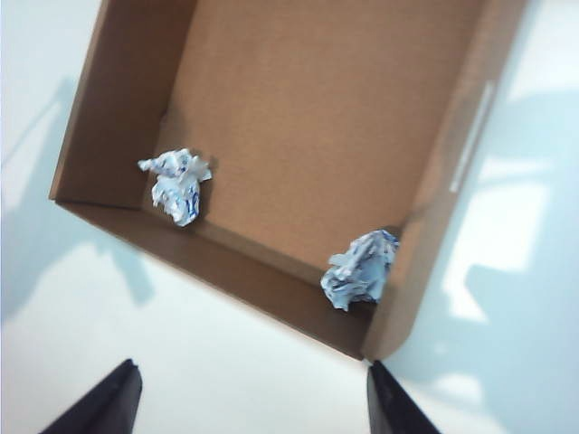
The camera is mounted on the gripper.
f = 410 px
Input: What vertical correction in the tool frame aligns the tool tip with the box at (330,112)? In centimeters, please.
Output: 1.3 centimeters up.
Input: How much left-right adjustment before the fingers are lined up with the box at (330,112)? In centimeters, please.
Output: 2.5 centimeters to the right.
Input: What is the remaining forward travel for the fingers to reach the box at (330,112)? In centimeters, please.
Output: Roughly 15.7 centimeters.
